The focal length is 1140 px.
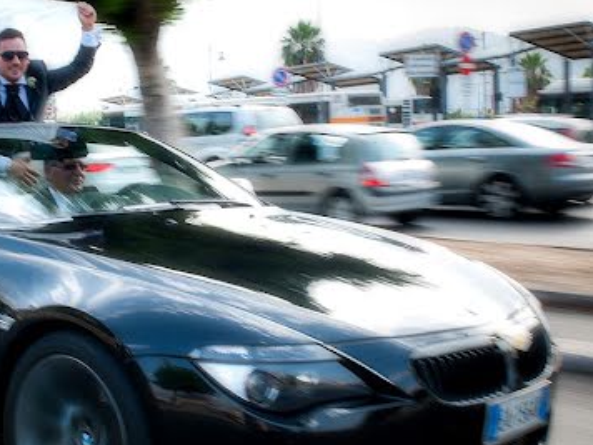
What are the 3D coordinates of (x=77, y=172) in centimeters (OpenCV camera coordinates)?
(-86, -20, 444)

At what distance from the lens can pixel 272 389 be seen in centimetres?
299

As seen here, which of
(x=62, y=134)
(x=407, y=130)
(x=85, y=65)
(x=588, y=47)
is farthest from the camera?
(x=588, y=47)

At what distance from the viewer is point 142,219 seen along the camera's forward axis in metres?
4.19

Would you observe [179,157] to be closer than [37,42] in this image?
Yes

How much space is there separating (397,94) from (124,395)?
49191 millimetres

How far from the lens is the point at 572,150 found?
16421 mm

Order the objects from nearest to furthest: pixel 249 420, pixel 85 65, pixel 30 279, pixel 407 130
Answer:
1. pixel 249 420
2. pixel 30 279
3. pixel 85 65
4. pixel 407 130

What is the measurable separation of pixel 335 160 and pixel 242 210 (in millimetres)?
10492

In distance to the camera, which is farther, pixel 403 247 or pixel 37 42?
pixel 37 42

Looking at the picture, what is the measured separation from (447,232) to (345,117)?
33.0m

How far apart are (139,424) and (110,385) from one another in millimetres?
162

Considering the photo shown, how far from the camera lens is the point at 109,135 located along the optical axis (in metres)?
4.91

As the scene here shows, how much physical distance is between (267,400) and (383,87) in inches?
1799

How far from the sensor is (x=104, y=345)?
3296 millimetres

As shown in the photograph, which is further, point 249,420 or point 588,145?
point 588,145

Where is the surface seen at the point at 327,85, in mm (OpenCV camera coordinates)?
(1310, -5917, 49643)

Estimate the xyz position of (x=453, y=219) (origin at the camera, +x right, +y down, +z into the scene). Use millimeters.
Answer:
(2319, -51, 17175)

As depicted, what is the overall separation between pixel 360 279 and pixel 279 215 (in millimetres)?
1079

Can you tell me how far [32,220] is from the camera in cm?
400

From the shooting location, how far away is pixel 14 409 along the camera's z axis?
3.61 metres

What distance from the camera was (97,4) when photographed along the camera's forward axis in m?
9.56

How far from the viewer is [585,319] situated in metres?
7.87
